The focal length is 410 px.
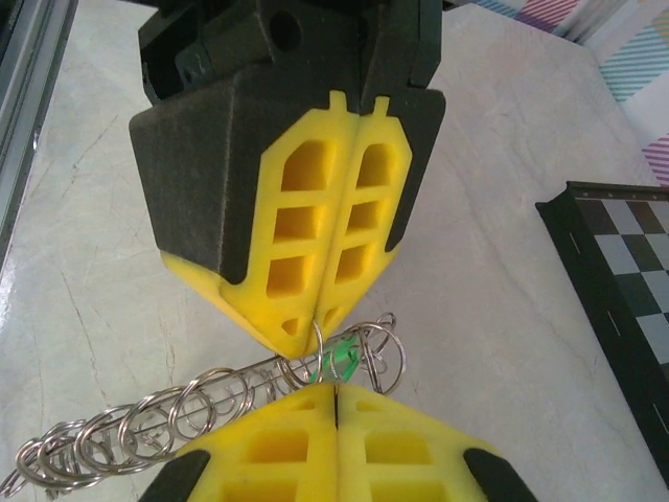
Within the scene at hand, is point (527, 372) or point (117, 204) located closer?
point (117, 204)

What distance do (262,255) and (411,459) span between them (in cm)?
4.5

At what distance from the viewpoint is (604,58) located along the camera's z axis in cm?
66.7

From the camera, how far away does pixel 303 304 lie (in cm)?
9.2

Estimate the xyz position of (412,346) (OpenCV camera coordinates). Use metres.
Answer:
(0.060, 0.069, 0.300)

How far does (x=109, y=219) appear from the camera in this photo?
258mm

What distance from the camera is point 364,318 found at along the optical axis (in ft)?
0.97

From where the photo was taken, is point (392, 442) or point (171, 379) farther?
point (171, 379)

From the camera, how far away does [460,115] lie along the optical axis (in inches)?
17.85

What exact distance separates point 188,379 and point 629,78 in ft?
2.46

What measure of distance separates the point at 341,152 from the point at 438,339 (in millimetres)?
262

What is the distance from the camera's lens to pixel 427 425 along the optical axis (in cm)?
7.2

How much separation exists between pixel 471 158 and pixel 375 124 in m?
0.38

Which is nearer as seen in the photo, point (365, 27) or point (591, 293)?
point (365, 27)

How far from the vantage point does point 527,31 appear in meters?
0.62

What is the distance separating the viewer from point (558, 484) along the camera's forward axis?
29.4 centimetres

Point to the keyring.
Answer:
[157,417]

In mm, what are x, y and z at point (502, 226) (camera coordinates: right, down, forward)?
(167, -25, 397)
